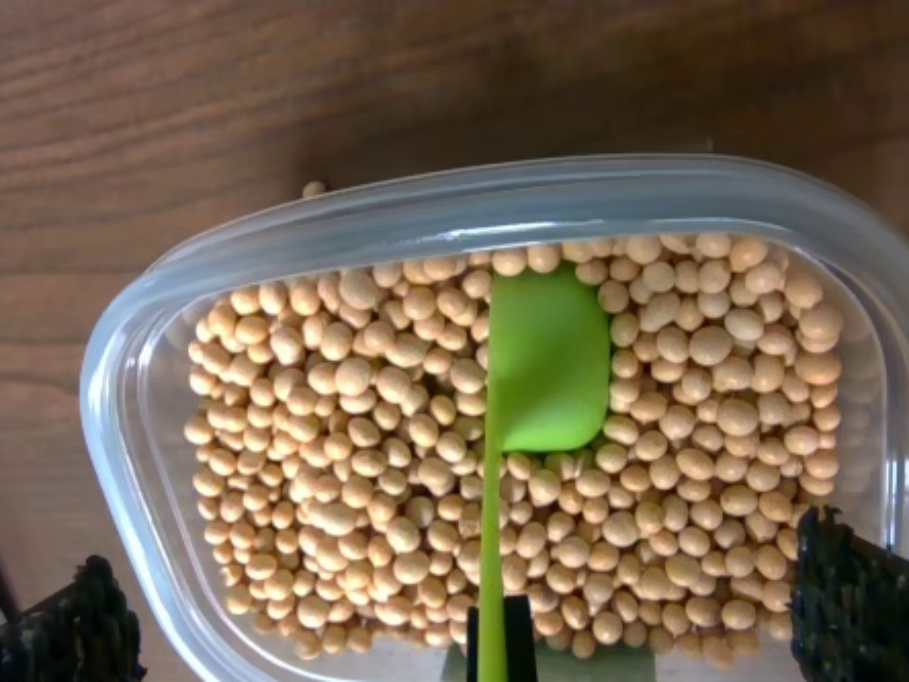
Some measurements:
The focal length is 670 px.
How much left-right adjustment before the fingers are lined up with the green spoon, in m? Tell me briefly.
It comes to 0.022 m to the right.
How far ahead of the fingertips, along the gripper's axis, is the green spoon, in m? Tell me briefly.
Something like 0.045 m.
